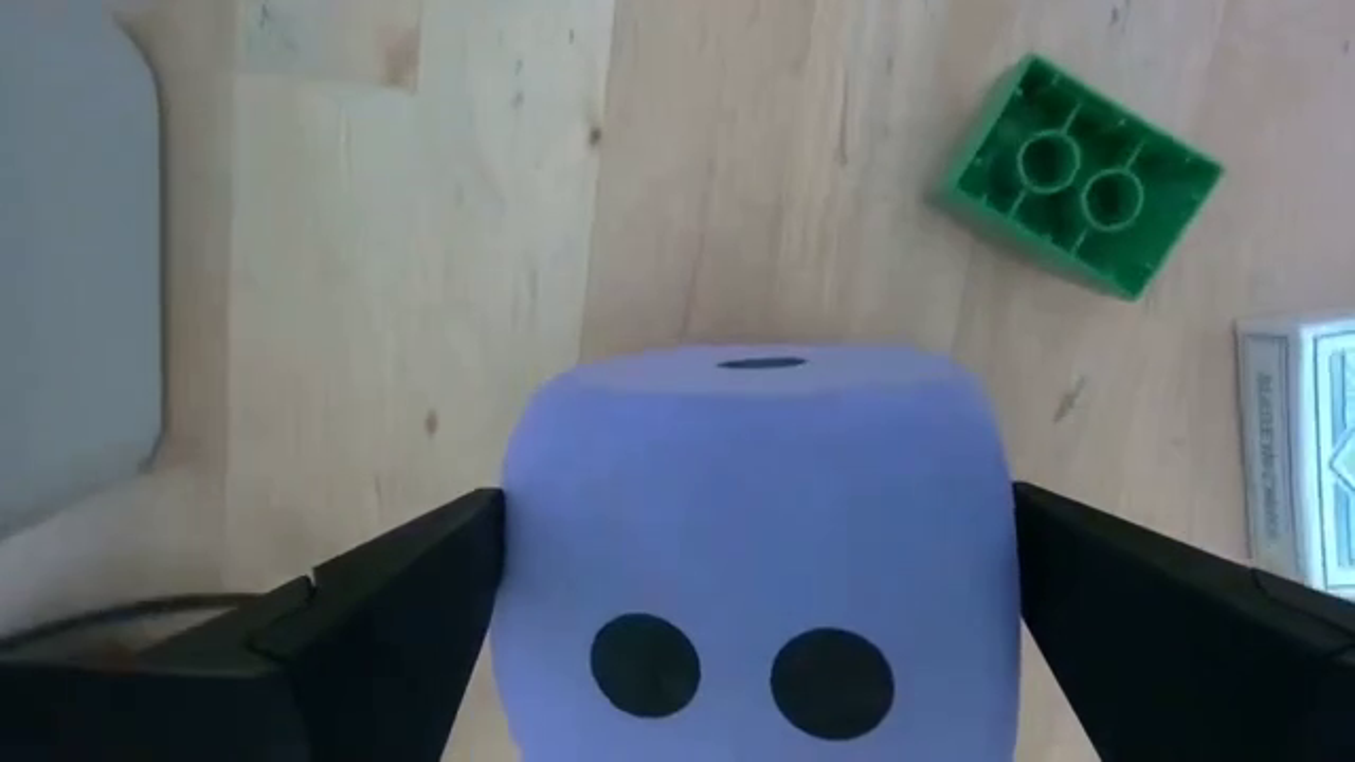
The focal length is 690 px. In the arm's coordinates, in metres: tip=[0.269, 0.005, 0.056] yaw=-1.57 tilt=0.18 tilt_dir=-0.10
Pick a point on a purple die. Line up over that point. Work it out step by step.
Purple die: at (759, 610)
Where the gripper would land: (746, 507)
Gap right in the image ≈ -0.001 m
Gap up in the image ≈ -0.008 m
Image right, in the arm's axes = (cos(yaw), sin(yaw)) = (cos(-1.57), sin(-1.57)) = (0.001, -1.000)
Image up, in the arm's axes = (-sin(yaw), cos(yaw)) = (1.000, 0.001)
Move = gap right * image right + gap up * image up = -0.001 * (0.001, -1.000) + (-0.008) * (1.000, 0.001) = (-0.008, 0.001) m
Goal = tip + move = (0.269, 0.005) + (-0.008, 0.001) = (0.261, 0.006) m
Distance to move = sqrt((-0.008)^2 + 0.001^2) = 0.008 m
Lined up before moving (within 0.02 m)? 0.008 < 0.02, so yes
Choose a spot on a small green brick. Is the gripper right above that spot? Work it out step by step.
Small green brick: at (1070, 178)
Where the gripper would land: (746, 507)
Gap right in the image ≈ 0.068 m
Gap up in the image ≈ 0.055 m
Image right, in the arm's axes = (cos(yaw), sin(yaw)) = (cos(-1.57), sin(-1.57)) = (0.001, -1.000)
Image up, in the arm's axes = (-sin(yaw), cos(yaw)) = (1.000, 0.001)
Move = gap right * image right + gap up * image up = 0.068 * (0.001, -1.000) + 0.055 * (1.000, 0.001) = (0.055, -0.068) m
Goal = tip + move = (0.269, 0.005) + (0.055, -0.068) = (0.324, -0.063) m
Distance to move = sqrt(0.055^2 + (-0.068)^2) = 0.087 m
Lined up (within 0.02 m)? 0.087 >= 0.02, so no
